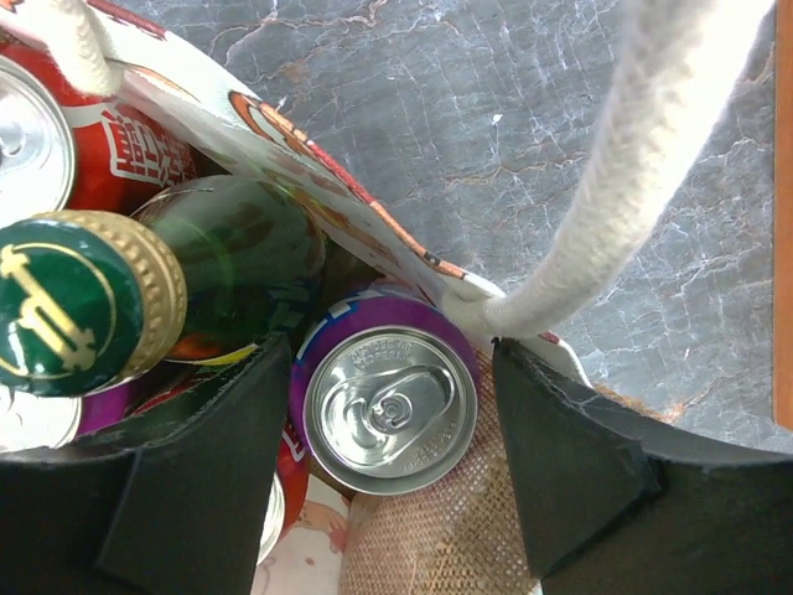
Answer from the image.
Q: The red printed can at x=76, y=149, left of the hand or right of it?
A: left
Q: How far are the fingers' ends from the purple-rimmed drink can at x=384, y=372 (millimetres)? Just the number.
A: 7
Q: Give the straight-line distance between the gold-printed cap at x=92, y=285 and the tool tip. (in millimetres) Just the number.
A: 96
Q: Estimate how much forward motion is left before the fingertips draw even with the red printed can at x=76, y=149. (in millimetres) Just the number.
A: 32
